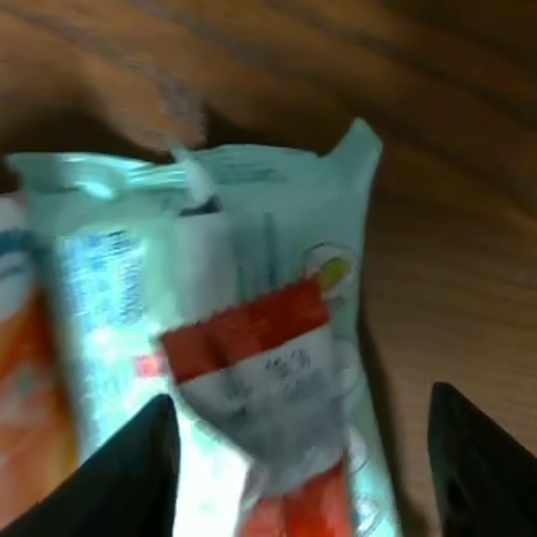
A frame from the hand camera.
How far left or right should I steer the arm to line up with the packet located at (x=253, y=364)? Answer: left: 0.007 m
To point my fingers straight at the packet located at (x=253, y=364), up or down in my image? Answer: up
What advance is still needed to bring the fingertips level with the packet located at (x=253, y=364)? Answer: roughly 0.007 m
